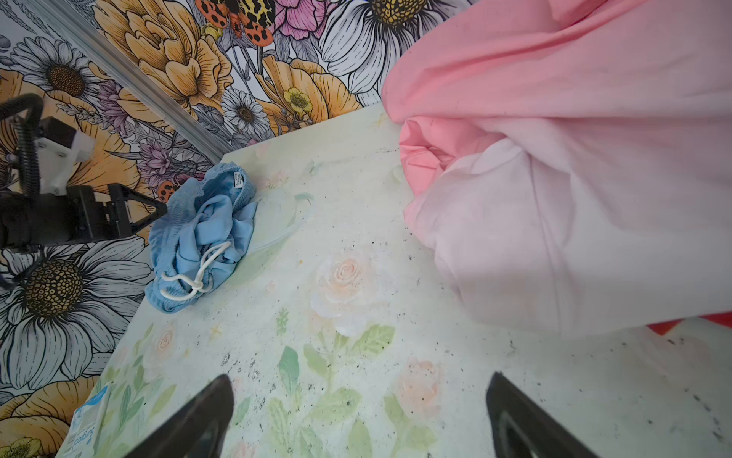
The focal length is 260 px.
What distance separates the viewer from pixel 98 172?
0.569 meters

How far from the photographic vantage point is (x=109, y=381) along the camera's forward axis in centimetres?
49.7

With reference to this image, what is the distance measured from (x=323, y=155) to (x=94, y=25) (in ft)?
1.812

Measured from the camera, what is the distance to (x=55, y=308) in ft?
1.684

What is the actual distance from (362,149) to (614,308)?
38.5 cm

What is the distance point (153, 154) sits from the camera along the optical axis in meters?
0.655

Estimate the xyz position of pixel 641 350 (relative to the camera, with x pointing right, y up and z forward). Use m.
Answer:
(0.201, -0.074, 0.182)

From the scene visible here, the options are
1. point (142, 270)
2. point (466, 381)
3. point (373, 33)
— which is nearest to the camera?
point (466, 381)

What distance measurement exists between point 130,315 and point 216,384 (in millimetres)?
738

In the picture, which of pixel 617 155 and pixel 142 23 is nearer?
pixel 617 155

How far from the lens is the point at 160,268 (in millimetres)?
434

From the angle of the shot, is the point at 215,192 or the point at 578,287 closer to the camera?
the point at 578,287

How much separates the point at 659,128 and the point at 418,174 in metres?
0.199

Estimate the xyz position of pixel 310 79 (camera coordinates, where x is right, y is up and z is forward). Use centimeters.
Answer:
(-9.8, 30.3, 51.7)

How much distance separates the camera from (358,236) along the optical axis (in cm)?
35.8

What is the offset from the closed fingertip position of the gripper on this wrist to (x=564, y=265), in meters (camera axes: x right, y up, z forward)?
(0.107, 0.038, 0.038)

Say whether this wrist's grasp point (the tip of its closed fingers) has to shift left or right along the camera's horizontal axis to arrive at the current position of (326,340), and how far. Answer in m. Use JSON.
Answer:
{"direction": "left", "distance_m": 0.039}

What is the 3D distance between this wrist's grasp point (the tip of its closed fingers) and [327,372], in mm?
218

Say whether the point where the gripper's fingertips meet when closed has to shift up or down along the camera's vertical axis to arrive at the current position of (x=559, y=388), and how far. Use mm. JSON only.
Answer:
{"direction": "down", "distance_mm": 54}

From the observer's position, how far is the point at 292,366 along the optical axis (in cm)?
31.4

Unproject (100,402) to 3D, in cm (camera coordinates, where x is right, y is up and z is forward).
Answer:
(-48.2, -28.2, 47.4)

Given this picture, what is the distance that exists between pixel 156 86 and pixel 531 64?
2.635 feet

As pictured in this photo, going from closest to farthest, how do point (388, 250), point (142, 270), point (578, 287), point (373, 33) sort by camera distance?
point (578, 287)
point (388, 250)
point (373, 33)
point (142, 270)

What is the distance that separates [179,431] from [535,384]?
9.32 inches

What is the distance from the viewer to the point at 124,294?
606mm

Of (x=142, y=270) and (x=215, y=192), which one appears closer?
(x=215, y=192)

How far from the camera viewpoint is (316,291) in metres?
0.350
